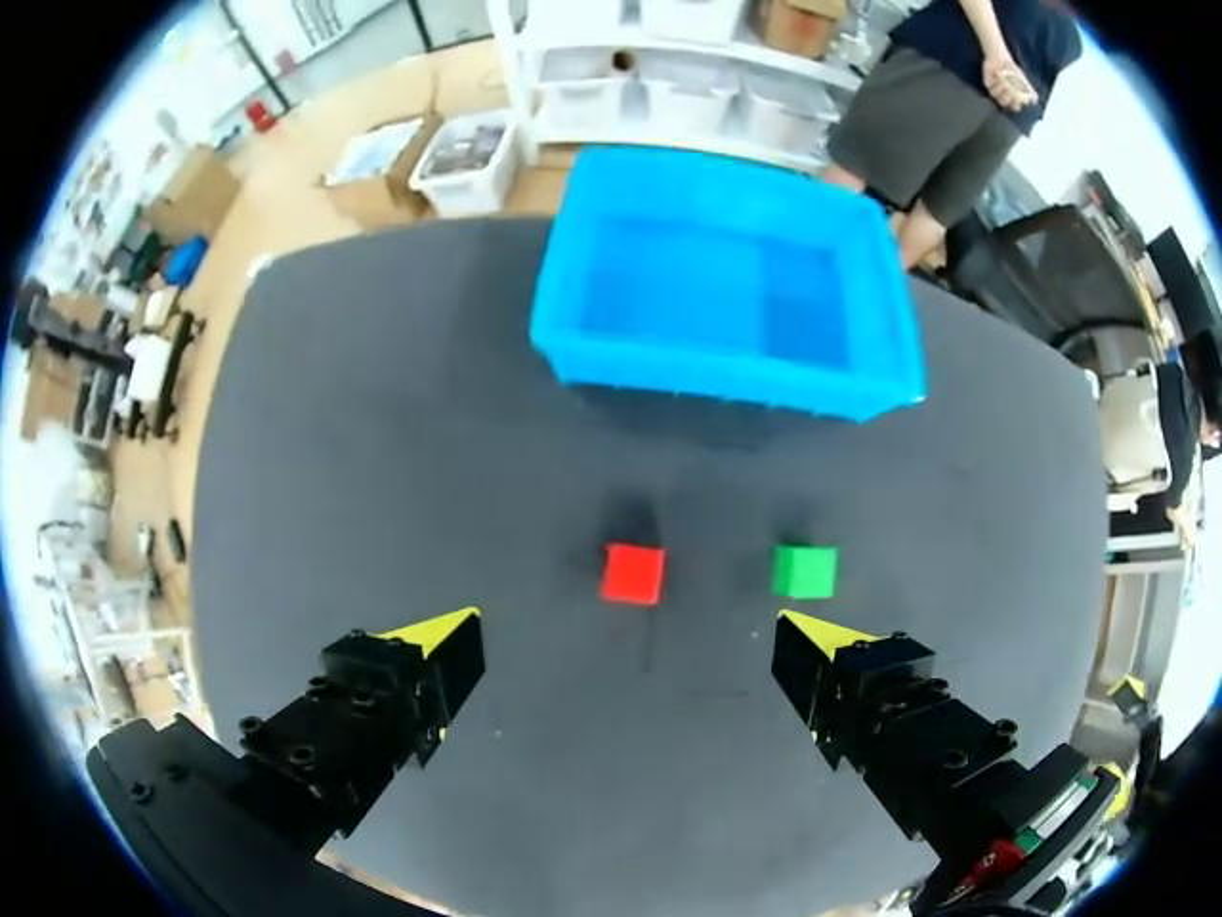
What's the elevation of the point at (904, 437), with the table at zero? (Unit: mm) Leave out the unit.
0
